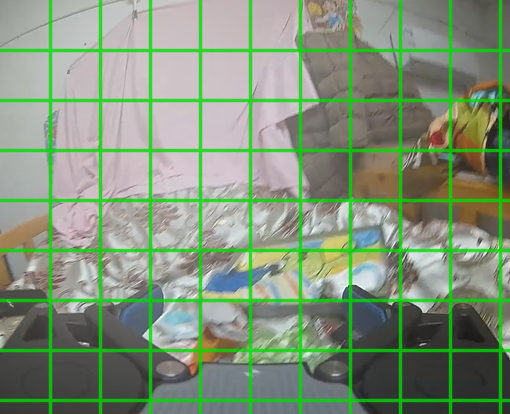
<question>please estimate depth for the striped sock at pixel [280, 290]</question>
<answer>approximately 475 millimeters</answer>
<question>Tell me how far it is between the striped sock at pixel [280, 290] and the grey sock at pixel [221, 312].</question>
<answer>approximately 142 millimeters</answer>
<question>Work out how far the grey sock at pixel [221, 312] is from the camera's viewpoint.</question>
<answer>approximately 366 millimeters</answer>
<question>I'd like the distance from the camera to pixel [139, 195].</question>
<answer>approximately 929 millimeters</answer>
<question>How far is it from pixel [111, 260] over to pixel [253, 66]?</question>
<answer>approximately 1034 millimeters</answer>
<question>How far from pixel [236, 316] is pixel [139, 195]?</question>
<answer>approximately 700 millimeters</answer>
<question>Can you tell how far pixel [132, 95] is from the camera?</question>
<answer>approximately 1130 millimeters</answer>
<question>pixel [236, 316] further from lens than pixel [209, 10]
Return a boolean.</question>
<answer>false</answer>
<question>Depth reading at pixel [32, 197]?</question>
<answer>approximately 1136 millimeters</answer>
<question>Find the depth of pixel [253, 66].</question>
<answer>approximately 1205 millimeters</answer>
